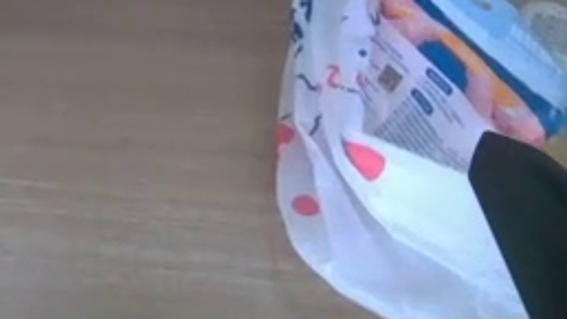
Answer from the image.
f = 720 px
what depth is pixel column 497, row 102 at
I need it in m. 0.418 m.
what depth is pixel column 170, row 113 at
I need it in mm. 522 mm.
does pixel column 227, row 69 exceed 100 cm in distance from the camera No.
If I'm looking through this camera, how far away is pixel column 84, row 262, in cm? 43.6 cm.
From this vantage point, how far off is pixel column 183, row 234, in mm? 464 mm.
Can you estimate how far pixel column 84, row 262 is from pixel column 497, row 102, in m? 0.251 m.
